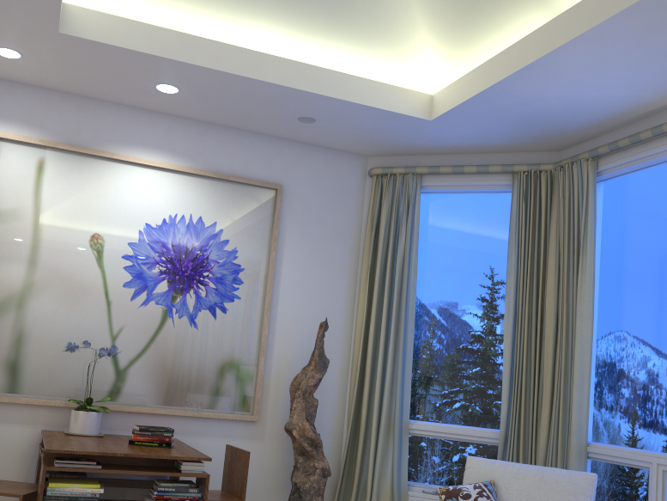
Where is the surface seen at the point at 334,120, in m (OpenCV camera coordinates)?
(0.00, -0.75, 4.43)

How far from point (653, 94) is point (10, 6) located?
298cm

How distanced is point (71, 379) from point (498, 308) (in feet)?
8.28

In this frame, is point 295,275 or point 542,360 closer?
point 542,360

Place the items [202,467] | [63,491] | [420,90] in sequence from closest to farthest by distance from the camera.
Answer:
[63,491] → [202,467] → [420,90]

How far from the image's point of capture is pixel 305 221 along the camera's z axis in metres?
4.83

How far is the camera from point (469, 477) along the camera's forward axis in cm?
373

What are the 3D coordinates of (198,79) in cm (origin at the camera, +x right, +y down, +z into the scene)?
(-71, -89, 400)

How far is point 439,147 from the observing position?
4.74 metres

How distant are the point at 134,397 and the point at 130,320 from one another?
436 millimetres

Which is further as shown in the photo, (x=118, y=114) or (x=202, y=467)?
(x=118, y=114)

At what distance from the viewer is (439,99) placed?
13.9 feet

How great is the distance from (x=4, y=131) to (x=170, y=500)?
2.25 metres

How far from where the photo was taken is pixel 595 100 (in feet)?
12.5

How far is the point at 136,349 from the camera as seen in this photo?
4322 millimetres

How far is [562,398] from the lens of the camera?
13.7ft

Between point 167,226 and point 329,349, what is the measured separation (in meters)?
1.26

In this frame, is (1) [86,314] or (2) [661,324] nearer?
(2) [661,324]

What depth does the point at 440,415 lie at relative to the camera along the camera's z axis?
4.63 m

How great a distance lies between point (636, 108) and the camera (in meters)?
3.87

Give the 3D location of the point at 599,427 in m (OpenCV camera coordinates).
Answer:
(1.41, 0.94, 4.04)

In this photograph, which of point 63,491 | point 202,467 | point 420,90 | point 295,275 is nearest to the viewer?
point 63,491

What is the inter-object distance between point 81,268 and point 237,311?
934mm
